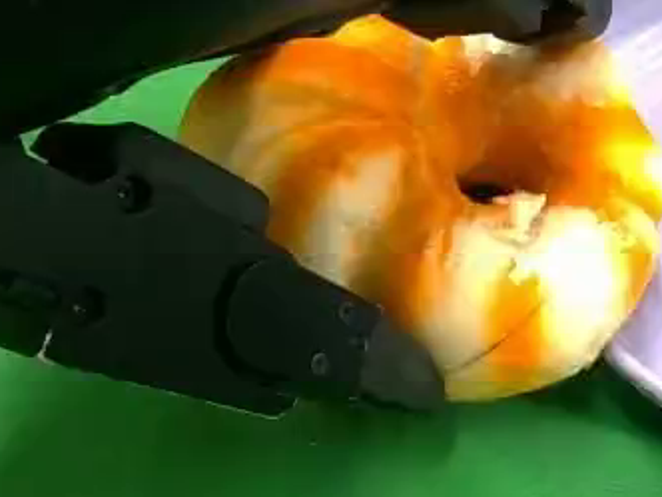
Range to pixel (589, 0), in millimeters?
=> 138 millimeters
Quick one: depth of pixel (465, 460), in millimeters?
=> 150 millimeters
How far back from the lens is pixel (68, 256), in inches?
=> 3.3 inches
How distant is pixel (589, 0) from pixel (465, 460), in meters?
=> 0.089 meters
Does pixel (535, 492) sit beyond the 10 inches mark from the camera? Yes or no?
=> no
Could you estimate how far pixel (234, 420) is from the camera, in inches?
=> 6.2 inches
